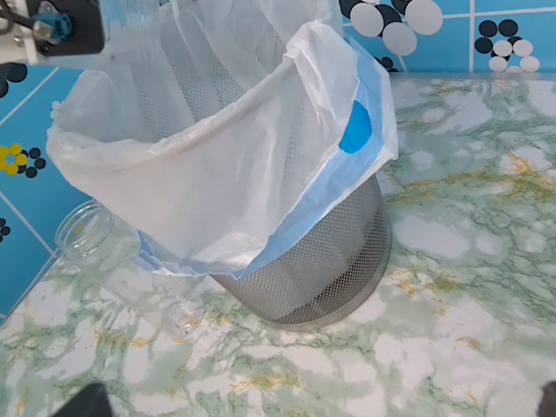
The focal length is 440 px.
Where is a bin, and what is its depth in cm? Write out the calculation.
Location: (314, 277)
Opposite edges: (137, 15), (379, 276)
Apparent size = √((379 - 137)² + (276 - 15)²) = 356 px
Real size ≈ 33.4 cm
Distance = focal length × real size / apparent size = 440 × 33.4 / 356 = 41.3 cm
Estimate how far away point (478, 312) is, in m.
0.41
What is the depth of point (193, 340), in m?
0.49
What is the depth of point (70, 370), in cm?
51.8
